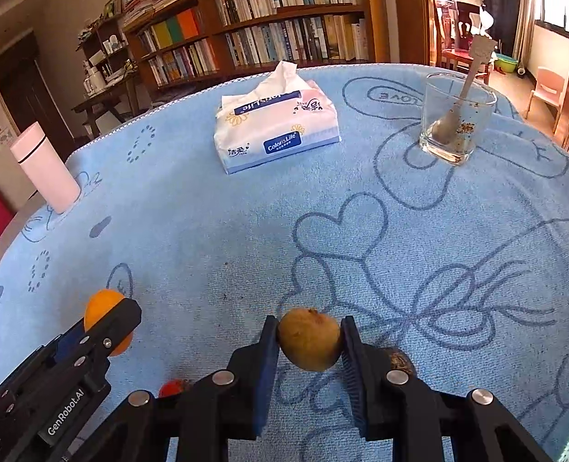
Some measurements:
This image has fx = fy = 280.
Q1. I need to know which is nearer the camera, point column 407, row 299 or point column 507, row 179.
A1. Point column 407, row 299

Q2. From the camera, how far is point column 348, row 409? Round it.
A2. Approximately 0.13 m

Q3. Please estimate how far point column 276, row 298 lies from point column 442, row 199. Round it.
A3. Approximately 0.16 m

